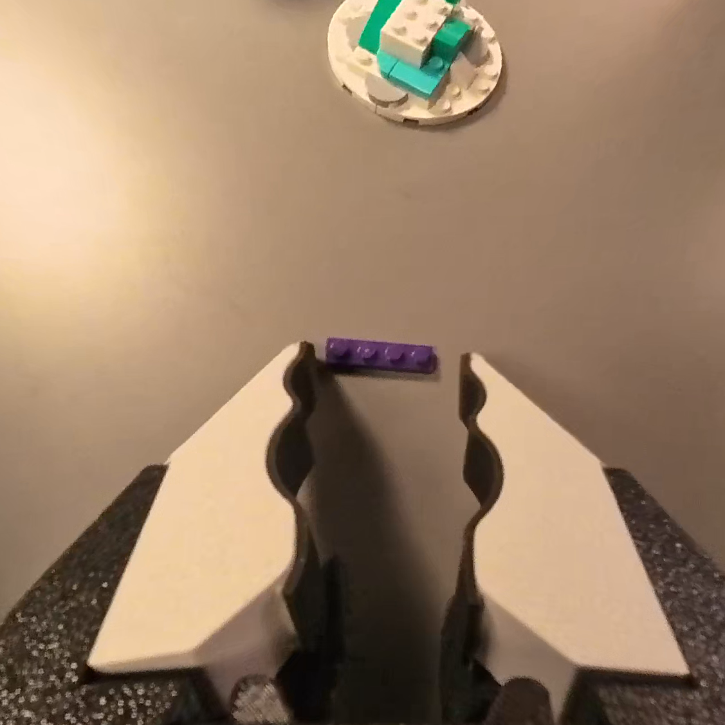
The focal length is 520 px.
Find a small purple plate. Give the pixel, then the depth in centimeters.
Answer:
(383, 361), 15.5 centimeters

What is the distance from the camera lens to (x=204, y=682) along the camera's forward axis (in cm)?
6.0

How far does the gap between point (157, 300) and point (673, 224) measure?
17.7cm

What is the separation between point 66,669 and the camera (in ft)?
0.197

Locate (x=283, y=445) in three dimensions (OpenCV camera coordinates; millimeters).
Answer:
(-15, 17, 99)

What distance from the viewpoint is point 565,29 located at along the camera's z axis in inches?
8.54

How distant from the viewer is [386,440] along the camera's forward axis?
5.86 inches

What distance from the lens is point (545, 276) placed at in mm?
174

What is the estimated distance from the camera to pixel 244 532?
0.079 meters

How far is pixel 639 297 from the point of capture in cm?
17.4

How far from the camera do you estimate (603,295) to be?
0.173 meters

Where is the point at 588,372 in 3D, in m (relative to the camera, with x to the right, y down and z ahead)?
(0.073, 0.004, 0.162)

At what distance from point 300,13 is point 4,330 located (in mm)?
153
